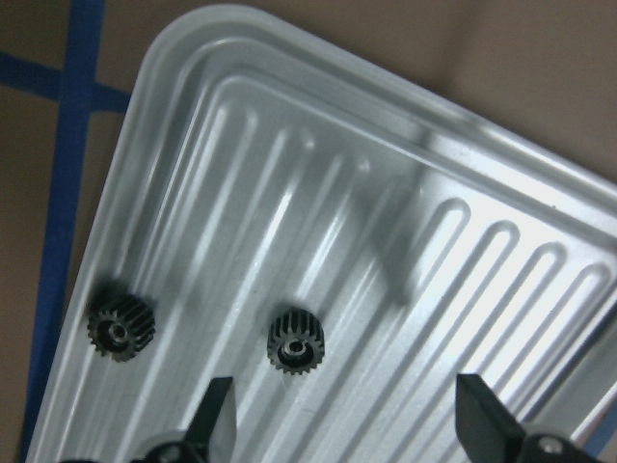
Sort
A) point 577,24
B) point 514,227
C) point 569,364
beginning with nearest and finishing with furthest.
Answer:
point 577,24 < point 514,227 < point 569,364

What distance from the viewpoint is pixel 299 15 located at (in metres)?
0.135

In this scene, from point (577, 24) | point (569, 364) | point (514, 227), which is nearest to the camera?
point (577, 24)

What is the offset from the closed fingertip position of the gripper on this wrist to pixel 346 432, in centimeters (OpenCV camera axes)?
(0.4, 2.9, 3.2)

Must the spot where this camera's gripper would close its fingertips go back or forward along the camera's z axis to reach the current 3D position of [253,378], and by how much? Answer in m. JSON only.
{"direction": "forward", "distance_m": 0.022}

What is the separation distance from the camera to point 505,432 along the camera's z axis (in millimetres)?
113

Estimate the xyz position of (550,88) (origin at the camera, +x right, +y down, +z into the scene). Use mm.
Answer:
(77, -46, 143)

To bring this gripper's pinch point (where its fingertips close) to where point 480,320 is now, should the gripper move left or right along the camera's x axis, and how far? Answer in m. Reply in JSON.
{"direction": "right", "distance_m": 0.053}

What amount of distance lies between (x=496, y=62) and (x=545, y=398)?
0.136 metres

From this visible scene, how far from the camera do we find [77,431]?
190 mm

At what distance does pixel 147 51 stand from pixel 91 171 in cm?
4.5

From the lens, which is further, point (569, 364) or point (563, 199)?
point (569, 364)

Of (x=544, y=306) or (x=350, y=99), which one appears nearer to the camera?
(x=350, y=99)

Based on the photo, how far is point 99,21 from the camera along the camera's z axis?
135mm

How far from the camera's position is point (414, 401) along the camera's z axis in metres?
0.186

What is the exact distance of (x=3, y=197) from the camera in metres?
0.156

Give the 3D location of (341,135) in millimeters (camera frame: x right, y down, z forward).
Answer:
(10, -31, 146)

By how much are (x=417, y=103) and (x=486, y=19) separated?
31mm

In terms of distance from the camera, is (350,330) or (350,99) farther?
(350,330)

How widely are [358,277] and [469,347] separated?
0.054 metres

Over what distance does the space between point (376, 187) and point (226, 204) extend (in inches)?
2.04

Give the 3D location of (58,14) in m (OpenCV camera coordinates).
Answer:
(-0.076, -0.065, 0.134)

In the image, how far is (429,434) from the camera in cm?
19.3

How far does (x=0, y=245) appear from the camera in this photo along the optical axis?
0.162 meters

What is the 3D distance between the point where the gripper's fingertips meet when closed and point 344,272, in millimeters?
43

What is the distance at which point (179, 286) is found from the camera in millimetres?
166

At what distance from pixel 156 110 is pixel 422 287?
11.0cm
